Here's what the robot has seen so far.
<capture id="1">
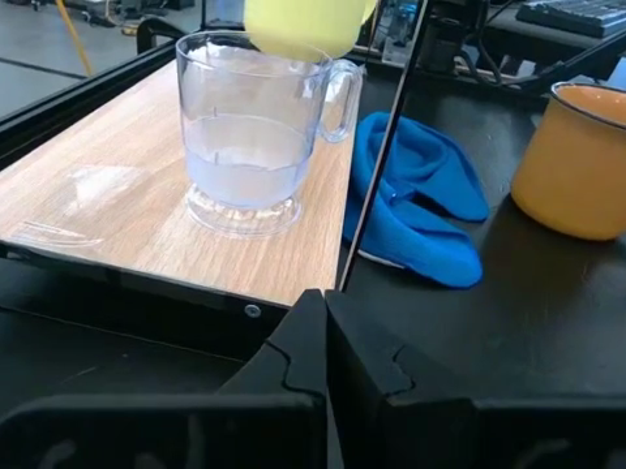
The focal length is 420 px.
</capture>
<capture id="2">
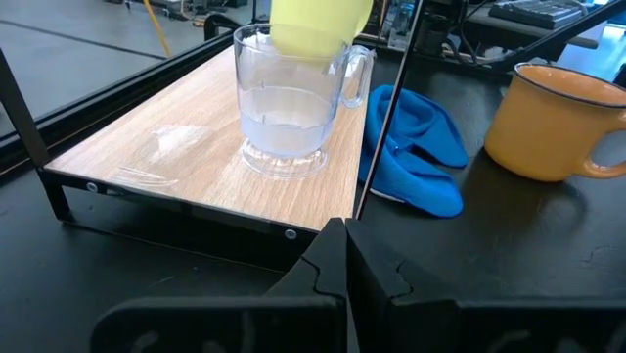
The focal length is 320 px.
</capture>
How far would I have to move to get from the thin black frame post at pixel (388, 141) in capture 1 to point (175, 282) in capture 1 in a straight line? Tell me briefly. About 10.9 centimetres, straight-line.
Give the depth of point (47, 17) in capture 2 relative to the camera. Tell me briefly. I'd estimate 318.1 centimetres.
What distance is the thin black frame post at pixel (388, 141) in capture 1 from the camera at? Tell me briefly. The depth is 13.4 centimetres.
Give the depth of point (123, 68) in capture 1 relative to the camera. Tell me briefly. Its depth is about 47.1 centimetres.
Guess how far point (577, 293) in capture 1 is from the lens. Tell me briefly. Somewhere near 29.8 centimetres.
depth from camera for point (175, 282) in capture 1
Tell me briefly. 18.2 centimetres or so.
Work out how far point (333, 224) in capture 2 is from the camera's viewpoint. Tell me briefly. The depth is 9.9 centimetres.
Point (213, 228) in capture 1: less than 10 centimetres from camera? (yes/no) No.
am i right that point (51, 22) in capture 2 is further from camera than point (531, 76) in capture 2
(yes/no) Yes.
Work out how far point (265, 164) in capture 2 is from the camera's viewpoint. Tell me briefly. Looks like 21.8 centimetres.
